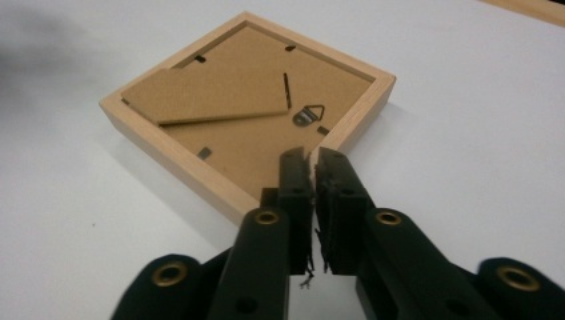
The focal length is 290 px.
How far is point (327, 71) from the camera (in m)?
0.177
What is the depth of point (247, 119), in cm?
15.4
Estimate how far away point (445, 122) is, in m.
0.189
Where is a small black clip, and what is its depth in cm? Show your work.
Position in the image: (307, 116)
Endpoints: (295, 116), (323, 116)
Apparent size = 323 − 295 = 28 px
True size ≈ 1.5 cm
Depth = focal length × true size ÷ apparent size = 290 × 1.5 ÷ 28 = 15.5 cm
